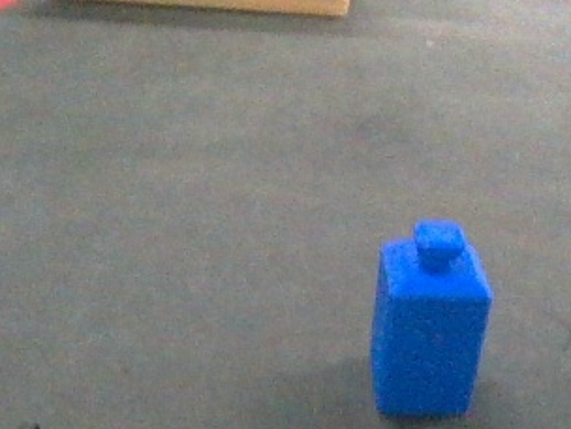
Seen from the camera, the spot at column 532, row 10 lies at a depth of 52 inches.
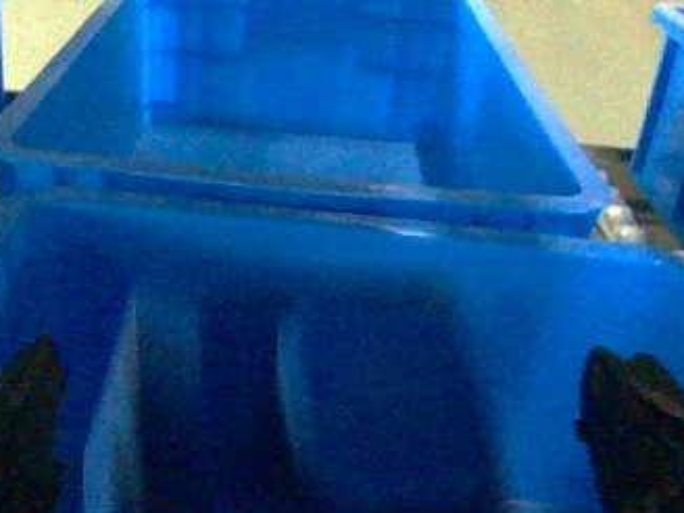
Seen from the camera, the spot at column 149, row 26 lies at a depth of 30 inches.
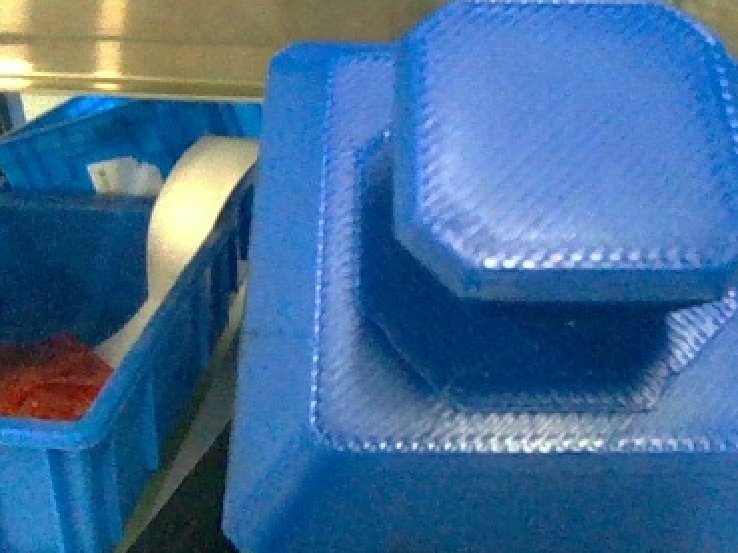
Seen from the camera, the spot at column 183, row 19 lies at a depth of 16 inches.
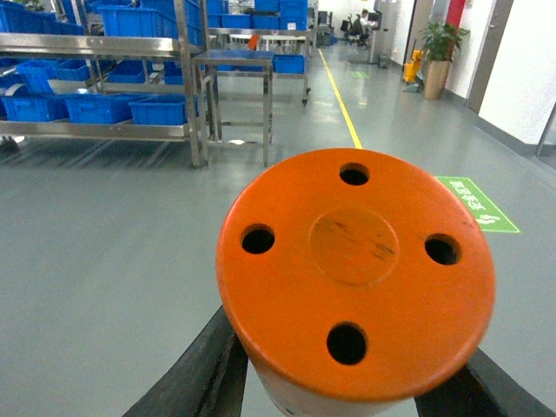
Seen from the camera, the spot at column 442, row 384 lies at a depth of 3 inches.
